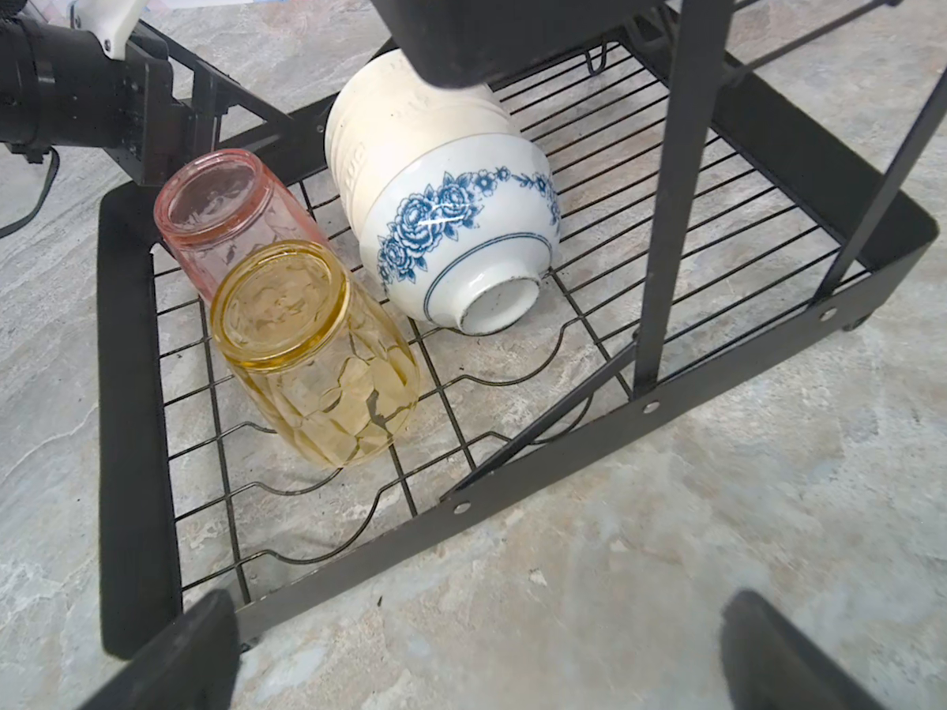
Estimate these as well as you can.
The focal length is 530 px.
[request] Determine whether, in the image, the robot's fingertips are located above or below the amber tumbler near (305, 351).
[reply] below
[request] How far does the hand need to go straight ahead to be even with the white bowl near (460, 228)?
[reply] 19cm
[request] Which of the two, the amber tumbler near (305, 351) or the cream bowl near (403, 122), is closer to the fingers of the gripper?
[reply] the amber tumbler
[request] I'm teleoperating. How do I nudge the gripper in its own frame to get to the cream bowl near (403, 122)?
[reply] left 4cm, up 5cm and forward 22cm
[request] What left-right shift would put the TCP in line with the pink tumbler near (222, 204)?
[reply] left 13cm
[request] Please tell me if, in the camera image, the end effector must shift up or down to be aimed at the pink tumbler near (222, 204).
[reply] up
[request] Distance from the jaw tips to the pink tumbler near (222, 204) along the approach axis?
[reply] 21cm
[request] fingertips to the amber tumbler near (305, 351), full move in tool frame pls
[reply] left 7cm, down 3cm and forward 13cm
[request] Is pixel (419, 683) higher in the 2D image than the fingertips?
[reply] no
